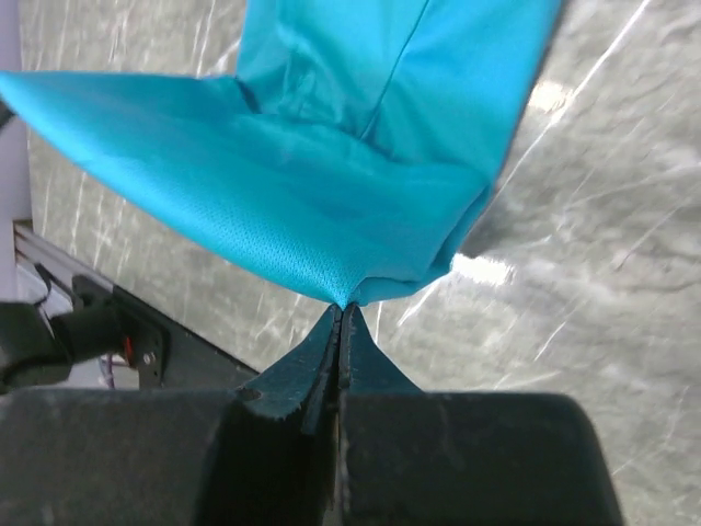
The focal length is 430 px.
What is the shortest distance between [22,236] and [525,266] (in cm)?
72.8

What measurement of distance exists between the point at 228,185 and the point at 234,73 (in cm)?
23.1

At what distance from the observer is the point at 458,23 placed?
243 millimetres

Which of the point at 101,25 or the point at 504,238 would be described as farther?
the point at 101,25

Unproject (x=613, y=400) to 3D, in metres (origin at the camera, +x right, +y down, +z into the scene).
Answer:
(0.144, 0.079, 0.241)

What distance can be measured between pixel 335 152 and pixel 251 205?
0.13 metres

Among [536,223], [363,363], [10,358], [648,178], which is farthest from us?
[10,358]

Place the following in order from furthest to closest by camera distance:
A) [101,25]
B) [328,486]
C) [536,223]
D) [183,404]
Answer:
[101,25] > [536,223] > [328,486] > [183,404]

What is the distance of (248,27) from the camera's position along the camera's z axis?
323mm

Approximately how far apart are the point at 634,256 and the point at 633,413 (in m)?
0.09

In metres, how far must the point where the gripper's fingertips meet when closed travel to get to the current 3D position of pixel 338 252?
0.02

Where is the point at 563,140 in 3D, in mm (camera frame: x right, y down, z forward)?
(111, -65, 233)

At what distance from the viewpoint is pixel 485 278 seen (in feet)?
0.89

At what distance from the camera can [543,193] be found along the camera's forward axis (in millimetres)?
243

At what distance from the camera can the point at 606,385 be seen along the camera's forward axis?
0.793 ft

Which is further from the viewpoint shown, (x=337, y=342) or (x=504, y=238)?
(x=504, y=238)

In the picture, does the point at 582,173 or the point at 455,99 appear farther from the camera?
the point at 455,99

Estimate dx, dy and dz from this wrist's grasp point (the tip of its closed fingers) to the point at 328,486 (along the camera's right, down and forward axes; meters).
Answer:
(0.000, 0.017, -0.081)

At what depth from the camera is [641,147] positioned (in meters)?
0.21

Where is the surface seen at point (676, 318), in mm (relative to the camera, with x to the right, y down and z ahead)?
(163, 29, 218)

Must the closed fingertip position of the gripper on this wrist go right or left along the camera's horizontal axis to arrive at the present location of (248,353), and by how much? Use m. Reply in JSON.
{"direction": "left", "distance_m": 0.100}

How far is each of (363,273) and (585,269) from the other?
0.507 ft

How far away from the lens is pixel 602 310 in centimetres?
23.6

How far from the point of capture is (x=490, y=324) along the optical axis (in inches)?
10.75

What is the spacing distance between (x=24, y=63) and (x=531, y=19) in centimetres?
63.2

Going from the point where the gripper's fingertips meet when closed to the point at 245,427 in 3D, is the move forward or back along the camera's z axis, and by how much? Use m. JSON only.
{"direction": "back", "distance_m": 0.111}

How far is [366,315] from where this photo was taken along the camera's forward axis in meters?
0.33
